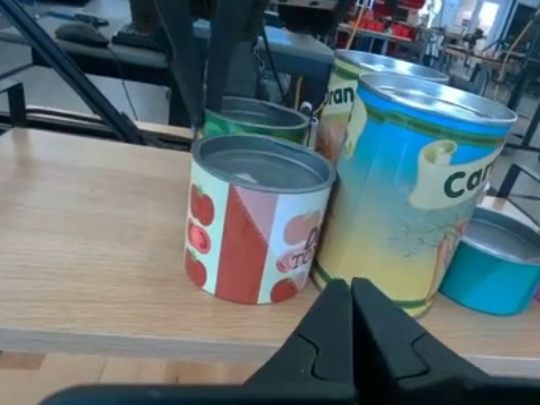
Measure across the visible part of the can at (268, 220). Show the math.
Actual size ≈ 5.8 cm
Edge pixels: (188, 214), (321, 225)
Apparent size = √((321 − 188)² + (225 − 214)²) = 133 px
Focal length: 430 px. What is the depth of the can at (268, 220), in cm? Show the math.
Depth = focal length × actual size / apparent size = 430 × 5.8 / 133 = 18.8 cm
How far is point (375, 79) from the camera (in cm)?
19.2
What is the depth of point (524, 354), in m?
0.200
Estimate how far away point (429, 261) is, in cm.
18.8
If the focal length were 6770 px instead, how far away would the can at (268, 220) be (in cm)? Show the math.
Depth = focal length × actual size / apparent size = 6770 × 5.8 / 133 = 295.2 cm
